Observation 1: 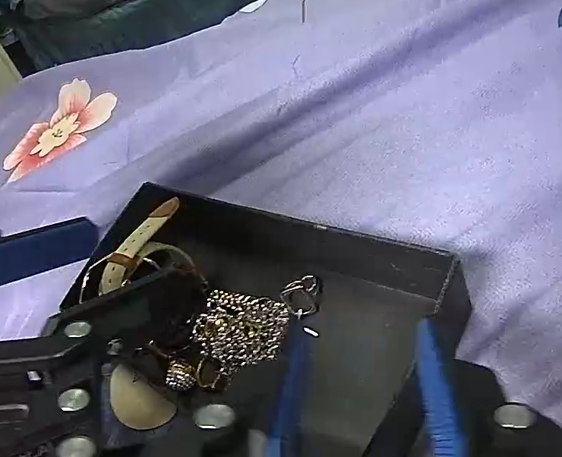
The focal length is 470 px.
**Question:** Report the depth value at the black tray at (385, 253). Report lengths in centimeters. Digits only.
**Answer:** 17.6

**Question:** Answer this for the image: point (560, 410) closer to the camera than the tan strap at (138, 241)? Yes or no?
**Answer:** yes

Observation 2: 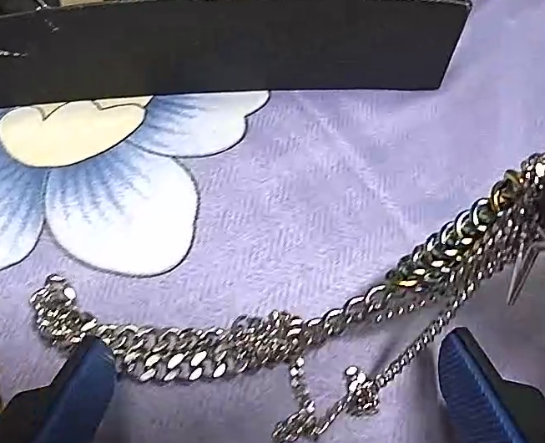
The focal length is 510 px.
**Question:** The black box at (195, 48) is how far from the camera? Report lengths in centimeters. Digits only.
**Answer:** 16.6

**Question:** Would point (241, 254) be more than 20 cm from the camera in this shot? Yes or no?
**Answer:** no

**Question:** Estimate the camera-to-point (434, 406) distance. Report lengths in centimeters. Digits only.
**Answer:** 12.5

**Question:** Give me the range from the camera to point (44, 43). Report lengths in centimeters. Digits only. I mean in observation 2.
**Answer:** 15.5

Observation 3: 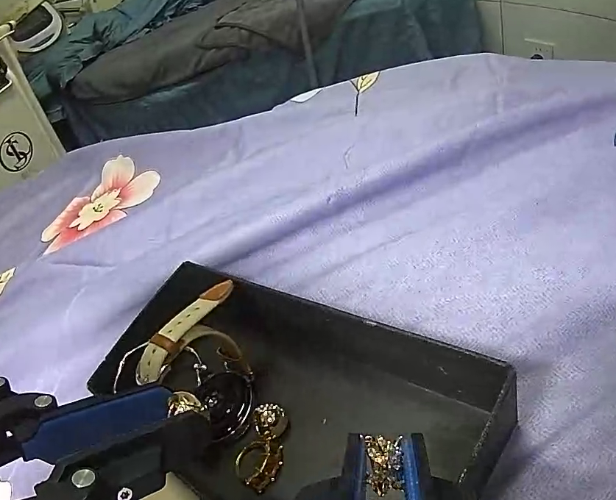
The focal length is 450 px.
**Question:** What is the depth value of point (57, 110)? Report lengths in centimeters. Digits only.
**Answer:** 169.2

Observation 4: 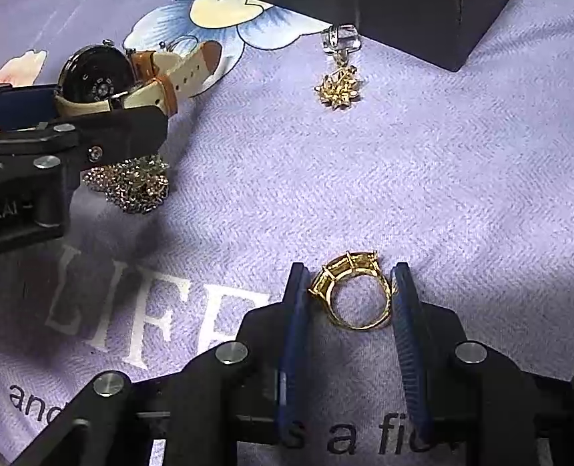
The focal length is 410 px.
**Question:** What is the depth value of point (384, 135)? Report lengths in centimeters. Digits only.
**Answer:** 15.0

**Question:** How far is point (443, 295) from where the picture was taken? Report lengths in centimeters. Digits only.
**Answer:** 12.1

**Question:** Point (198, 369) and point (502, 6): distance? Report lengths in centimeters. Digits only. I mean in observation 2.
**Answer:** 22.2

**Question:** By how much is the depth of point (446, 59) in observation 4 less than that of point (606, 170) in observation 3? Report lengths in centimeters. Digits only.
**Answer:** 9.3

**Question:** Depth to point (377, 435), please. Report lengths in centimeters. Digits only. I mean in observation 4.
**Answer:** 11.0

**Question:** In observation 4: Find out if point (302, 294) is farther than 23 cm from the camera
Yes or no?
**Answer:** no

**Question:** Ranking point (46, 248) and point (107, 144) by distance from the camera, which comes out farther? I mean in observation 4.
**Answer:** point (46, 248)

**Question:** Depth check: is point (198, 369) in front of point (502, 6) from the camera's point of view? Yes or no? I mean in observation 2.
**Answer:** yes

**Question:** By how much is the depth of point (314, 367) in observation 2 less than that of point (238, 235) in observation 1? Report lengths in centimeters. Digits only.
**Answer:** 11.7

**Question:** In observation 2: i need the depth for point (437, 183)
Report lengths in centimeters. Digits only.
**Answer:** 16.5

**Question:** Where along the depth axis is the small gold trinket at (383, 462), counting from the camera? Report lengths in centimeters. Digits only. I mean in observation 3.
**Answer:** 11.2

